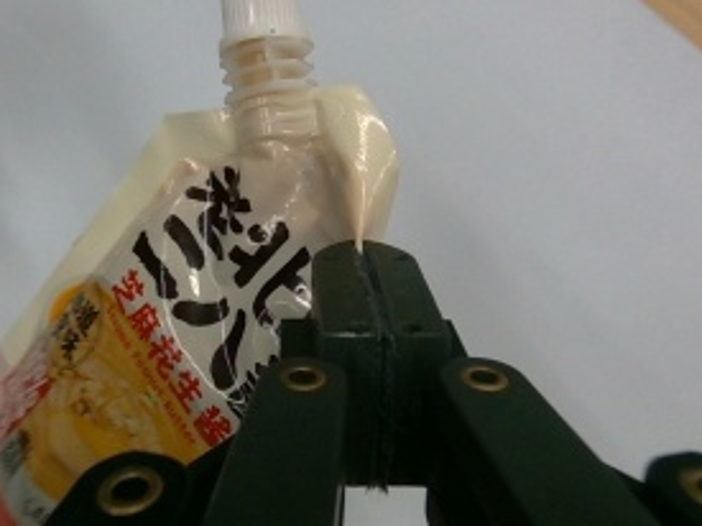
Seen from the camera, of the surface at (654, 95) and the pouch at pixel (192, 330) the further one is the surface at (654, 95).
